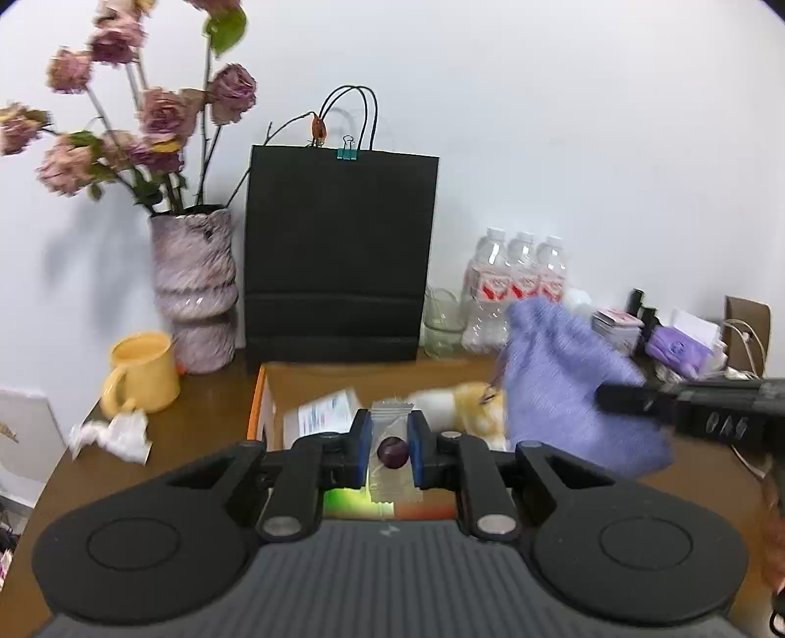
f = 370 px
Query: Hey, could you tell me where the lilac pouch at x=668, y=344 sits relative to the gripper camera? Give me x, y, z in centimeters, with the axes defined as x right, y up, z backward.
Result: (55.7, -3.0, -58.3)
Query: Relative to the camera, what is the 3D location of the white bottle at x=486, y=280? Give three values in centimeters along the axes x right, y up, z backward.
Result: (16.0, 8.3, -60.4)
